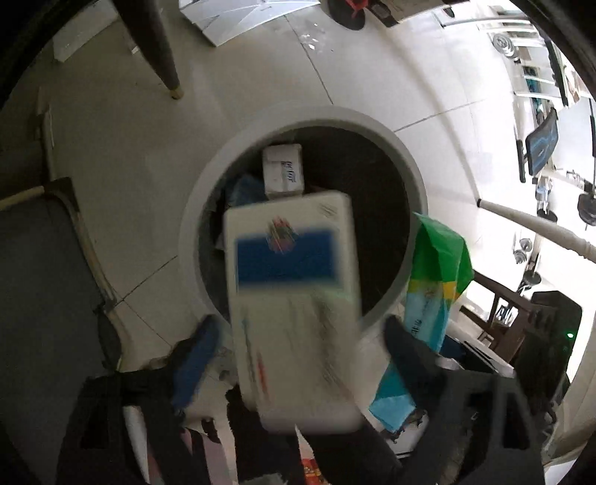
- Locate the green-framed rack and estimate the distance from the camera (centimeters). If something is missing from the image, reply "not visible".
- not visible
- Give the depth of point column 406, row 219 relative to the camera. No need to be exact.
- 23 cm
- What distance separates the round grey trash bin at column 298, row 115 from the camera? No need to be exact. If something is missing from the image, reply "not visible".
- 14 cm
- Find a small white carton and give the pixel. If something is missing from the image, reply "not visible".
- column 282, row 172
- How far away from the viewer does point column 409, row 246 sit? No need to be exact.
- 24 cm
